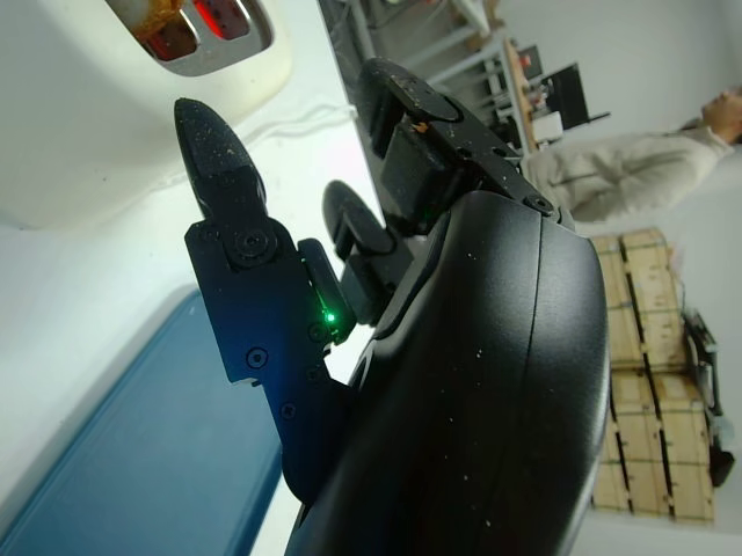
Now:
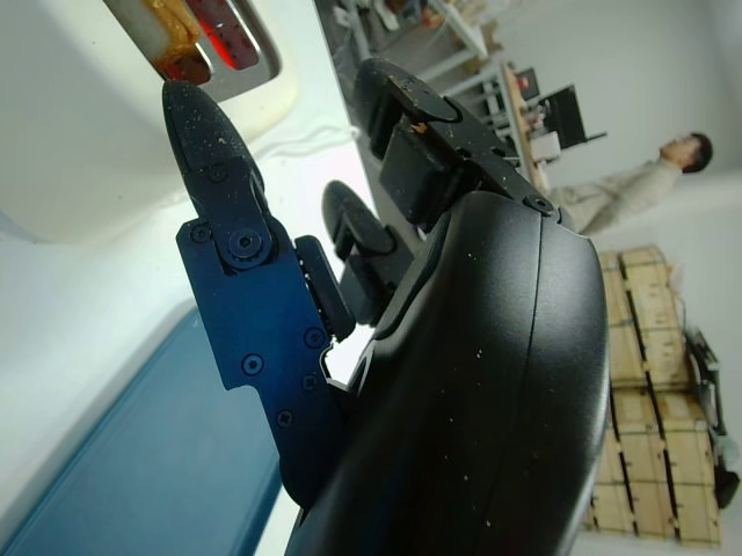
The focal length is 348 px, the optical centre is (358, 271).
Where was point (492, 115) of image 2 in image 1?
[493, 95]
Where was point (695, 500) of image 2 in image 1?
[689, 479]
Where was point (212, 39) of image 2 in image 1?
[199, 8]
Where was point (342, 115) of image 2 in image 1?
[340, 94]
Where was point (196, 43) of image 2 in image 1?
[180, 10]
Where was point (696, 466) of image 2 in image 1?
[691, 445]
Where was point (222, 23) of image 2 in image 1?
out of view
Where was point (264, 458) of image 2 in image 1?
[265, 445]
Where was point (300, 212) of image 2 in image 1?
[299, 199]
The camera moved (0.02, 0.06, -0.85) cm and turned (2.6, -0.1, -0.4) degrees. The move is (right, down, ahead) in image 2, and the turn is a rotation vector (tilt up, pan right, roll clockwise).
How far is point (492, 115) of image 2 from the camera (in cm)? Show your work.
Same point in image 1: (493, 95)
Lens distortion: small
With the camera's turn undone = (493, 95) rotated by (-2.6, 0.1, 0.4) degrees = (492, 115)
Parallax in x = 492 - 492 = 0 px, too small to triangulate
Depth ≈ 284.4 cm
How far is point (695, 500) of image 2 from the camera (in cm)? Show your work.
Same point in image 1: (689, 479)
Lens distortion: too large to triangulate
Depth ≈ 209.7 cm
